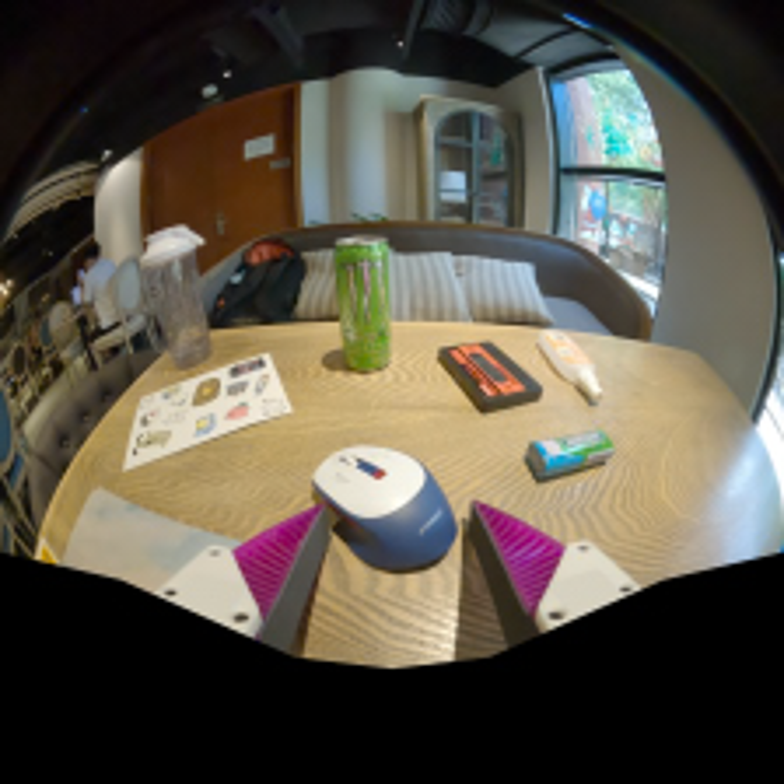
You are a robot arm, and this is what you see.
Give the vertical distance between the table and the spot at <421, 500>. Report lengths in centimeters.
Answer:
4.1
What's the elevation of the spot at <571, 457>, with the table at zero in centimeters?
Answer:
1.8
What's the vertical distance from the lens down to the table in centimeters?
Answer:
19.1
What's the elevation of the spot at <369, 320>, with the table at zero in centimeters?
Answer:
6.7
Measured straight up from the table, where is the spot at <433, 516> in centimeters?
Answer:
3.6
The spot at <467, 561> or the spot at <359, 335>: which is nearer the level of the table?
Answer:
spot at <467, 561>
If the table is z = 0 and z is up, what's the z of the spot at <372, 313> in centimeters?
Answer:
7.4
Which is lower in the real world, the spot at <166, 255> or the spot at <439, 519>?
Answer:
spot at <439, 519>
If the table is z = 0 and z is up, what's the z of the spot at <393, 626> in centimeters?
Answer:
0.0
